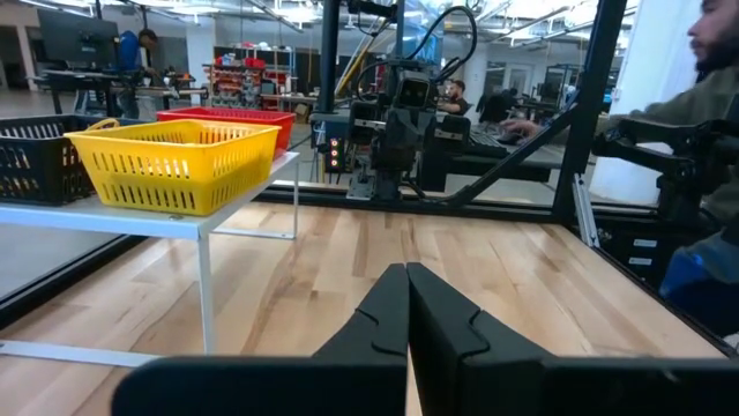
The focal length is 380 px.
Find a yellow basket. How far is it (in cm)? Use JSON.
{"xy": [170, 166], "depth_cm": 27.2}
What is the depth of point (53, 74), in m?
3.292
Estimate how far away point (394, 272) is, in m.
0.099
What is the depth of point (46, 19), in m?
3.182
